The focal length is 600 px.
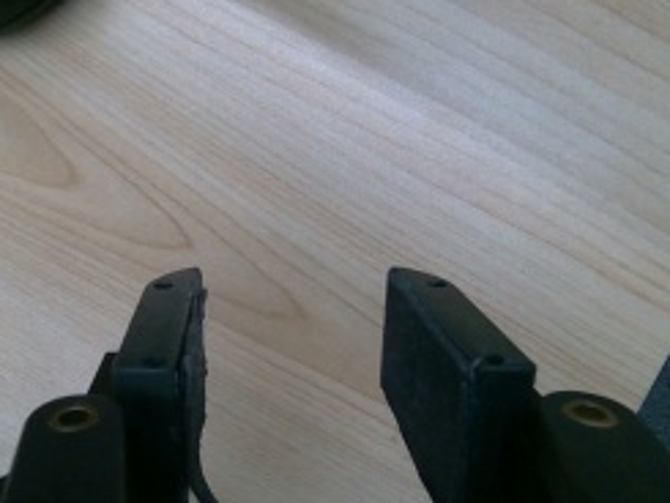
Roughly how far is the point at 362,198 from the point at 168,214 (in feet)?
0.19

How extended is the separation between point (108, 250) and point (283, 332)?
57 mm

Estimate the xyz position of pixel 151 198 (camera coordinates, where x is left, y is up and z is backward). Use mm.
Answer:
(55, 16, -172)

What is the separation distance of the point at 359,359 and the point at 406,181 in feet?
0.18

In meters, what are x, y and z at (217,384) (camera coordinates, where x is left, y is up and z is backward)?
(0.035, -0.039, -0.171)

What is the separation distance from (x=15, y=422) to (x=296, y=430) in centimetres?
8.3

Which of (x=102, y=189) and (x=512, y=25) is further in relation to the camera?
(x=512, y=25)

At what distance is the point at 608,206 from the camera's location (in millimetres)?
195

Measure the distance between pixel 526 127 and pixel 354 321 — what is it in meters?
0.08

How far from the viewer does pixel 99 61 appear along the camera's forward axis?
173 millimetres

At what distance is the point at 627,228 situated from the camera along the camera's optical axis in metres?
0.20

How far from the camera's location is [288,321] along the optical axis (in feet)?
0.58

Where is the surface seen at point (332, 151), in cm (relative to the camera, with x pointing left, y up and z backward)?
(0.1, 3.0, -18.2)

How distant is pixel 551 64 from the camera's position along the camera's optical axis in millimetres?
196

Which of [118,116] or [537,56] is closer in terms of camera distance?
[118,116]

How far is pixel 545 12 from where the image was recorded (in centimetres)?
19.7

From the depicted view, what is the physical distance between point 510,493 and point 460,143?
0.422ft

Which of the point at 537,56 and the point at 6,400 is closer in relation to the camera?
the point at 6,400

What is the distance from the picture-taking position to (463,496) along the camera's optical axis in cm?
7.8

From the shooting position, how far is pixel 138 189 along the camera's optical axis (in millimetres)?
172

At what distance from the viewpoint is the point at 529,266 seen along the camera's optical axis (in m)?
0.19
